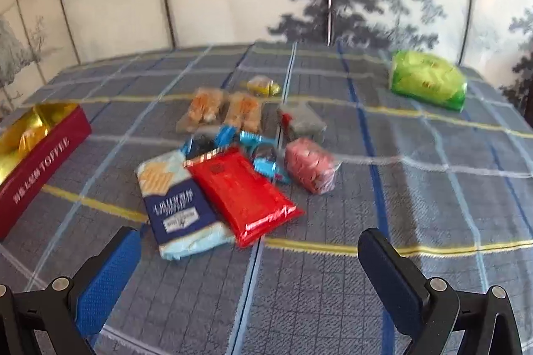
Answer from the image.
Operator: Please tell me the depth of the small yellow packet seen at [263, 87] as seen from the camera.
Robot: 34.7 cm
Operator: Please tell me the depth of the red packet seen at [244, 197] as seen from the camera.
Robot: 21.4 cm
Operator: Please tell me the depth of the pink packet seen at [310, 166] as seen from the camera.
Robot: 21.9 cm
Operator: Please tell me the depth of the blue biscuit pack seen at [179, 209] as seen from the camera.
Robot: 21.0 cm
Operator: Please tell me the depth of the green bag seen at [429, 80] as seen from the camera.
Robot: 31.3 cm
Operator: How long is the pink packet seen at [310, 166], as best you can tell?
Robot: 5.6 cm
